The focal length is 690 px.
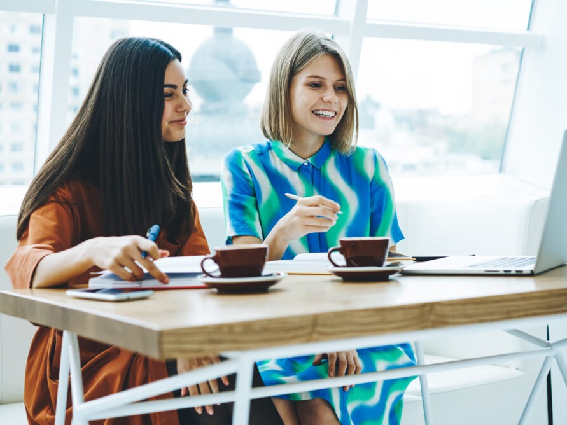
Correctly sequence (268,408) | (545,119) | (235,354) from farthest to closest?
(545,119), (268,408), (235,354)

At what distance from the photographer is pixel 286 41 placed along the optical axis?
2201 mm

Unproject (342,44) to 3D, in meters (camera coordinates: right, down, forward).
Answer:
(0.27, -0.78, 3.23)

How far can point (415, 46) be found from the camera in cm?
362

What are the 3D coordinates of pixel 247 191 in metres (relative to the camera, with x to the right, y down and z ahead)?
(-0.10, -0.06, 2.03)

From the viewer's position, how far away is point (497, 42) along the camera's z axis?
3.60m

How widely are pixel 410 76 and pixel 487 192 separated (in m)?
0.74

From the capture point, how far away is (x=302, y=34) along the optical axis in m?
2.18

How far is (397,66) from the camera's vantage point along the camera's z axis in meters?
3.61

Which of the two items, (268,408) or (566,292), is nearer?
(566,292)

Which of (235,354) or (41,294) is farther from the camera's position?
(41,294)

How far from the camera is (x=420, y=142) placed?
380 centimetres

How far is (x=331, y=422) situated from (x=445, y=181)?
2379mm

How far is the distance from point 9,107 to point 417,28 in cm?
187

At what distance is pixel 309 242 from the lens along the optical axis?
2.04 m

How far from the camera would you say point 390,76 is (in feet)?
11.9

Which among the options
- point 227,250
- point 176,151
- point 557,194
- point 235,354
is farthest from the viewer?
point 176,151

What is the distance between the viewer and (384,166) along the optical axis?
2202 mm

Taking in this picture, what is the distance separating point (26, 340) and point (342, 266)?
3.90 ft

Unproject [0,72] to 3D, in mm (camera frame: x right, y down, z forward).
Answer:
(-1116, -551, 2757)

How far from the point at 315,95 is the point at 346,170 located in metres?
0.25

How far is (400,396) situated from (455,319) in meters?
0.84

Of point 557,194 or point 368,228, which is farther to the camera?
point 368,228
